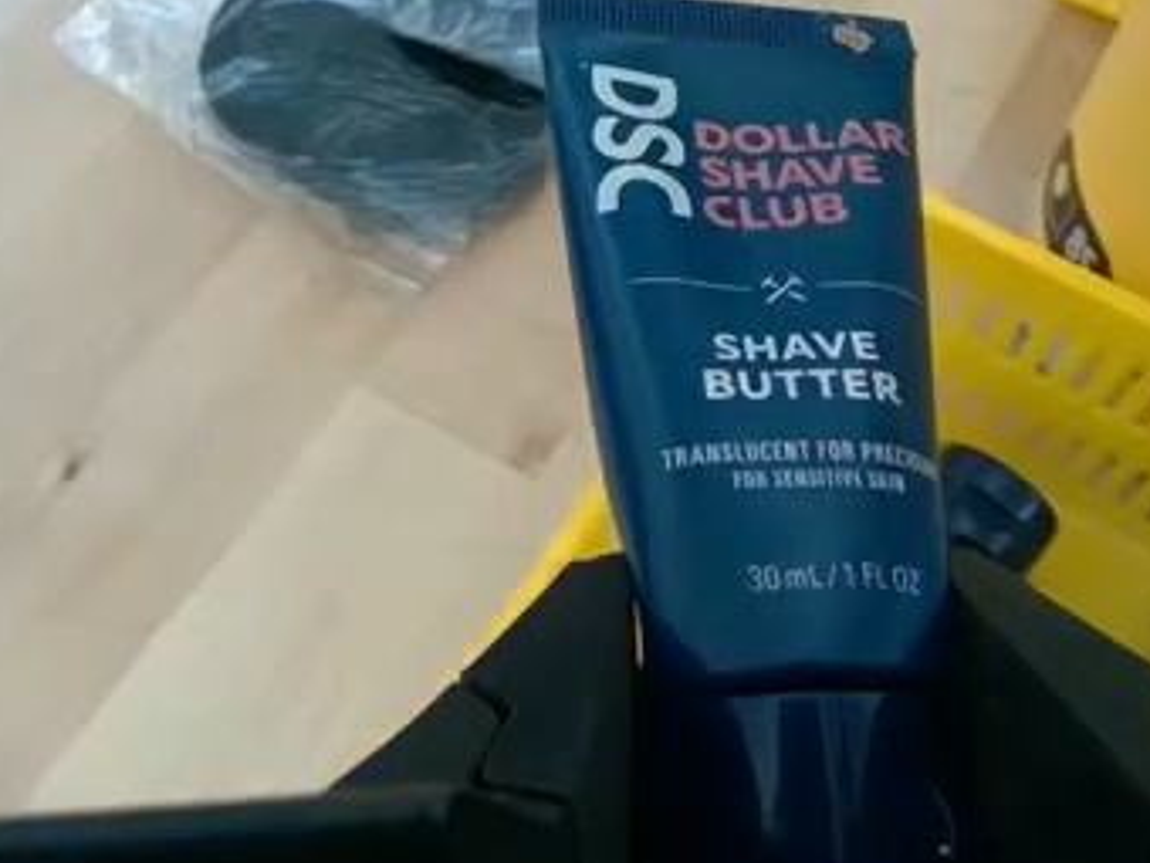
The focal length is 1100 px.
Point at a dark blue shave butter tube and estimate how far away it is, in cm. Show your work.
Position in the image: (728, 103)
Opposite edges: (608, 474), (935, 449)
Apparent span = sqrt((935 - 608)**2 + (474 - 449)**2) = 328 px
True span ~ 3.0 cm
Distance from the camera = focal length * true span / apparent span = 1100 * 3.0 / 328 = 10.1 cm
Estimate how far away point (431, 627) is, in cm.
22.4
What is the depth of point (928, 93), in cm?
29.3
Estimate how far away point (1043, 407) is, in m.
0.224
